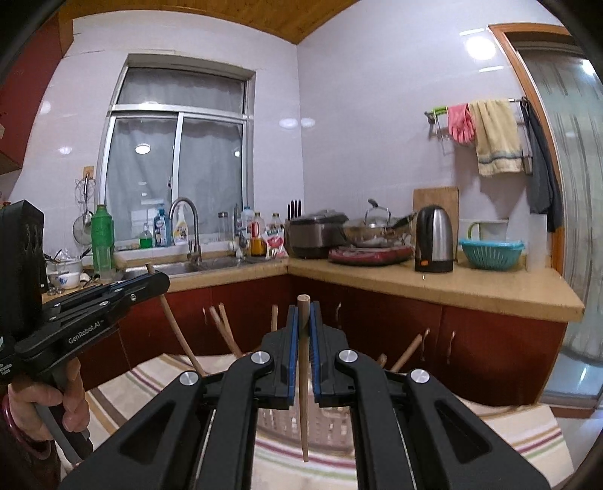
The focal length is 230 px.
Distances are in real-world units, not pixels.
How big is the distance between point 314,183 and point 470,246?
50.48 inches

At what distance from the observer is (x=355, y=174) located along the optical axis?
1.413 meters

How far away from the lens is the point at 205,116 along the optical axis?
1386 millimetres

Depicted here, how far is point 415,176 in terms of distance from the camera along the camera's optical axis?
3.566ft

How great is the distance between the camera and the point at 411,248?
1.001 m

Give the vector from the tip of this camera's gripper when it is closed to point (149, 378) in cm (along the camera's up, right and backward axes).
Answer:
(-28.4, -39.7, -31.0)

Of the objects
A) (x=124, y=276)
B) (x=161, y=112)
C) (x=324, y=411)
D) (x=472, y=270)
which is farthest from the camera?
(x=161, y=112)

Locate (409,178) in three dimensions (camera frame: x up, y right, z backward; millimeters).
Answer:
(413, 579, -1119)

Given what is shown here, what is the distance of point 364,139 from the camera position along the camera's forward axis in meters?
1.312

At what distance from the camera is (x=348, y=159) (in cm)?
143.6

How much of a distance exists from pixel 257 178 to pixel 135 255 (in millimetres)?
978

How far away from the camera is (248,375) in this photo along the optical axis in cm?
6.9

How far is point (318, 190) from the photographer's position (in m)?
1.699

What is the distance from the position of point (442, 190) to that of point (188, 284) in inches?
47.32

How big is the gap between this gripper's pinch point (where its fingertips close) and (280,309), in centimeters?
96.9

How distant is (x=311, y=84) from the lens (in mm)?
1608

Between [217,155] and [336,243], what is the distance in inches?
44.72

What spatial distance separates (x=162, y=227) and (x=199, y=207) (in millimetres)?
370

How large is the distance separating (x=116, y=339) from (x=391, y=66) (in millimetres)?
2010

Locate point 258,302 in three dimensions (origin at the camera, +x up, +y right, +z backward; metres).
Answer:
(-0.209, -0.195, -0.992)

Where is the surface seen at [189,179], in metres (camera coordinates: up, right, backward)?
(0.530, -0.801, -1.432)

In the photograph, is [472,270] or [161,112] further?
[161,112]

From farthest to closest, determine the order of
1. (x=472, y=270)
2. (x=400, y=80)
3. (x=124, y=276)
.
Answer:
(x=400, y=80) → (x=124, y=276) → (x=472, y=270)

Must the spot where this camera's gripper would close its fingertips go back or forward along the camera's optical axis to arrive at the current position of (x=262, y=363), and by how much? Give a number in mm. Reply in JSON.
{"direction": "back", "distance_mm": 54}

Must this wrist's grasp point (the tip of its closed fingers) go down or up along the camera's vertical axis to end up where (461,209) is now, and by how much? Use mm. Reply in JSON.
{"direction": "up", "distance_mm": 254}

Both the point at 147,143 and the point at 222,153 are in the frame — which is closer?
the point at 147,143
